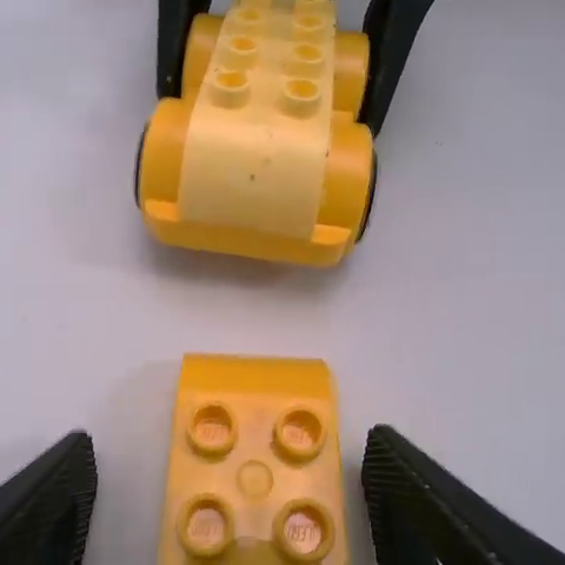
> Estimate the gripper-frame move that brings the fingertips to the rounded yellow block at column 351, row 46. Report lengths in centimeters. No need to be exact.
4 to the right; 8 up; 8 forward
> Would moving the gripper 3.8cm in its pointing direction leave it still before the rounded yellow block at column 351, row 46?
yes
